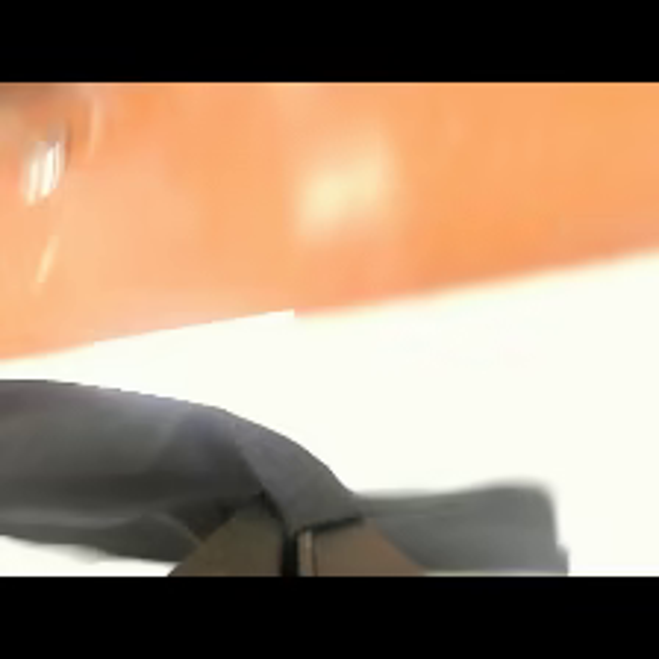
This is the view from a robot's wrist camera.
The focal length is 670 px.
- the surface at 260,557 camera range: 0.142 meters
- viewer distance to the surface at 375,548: 0.143 meters
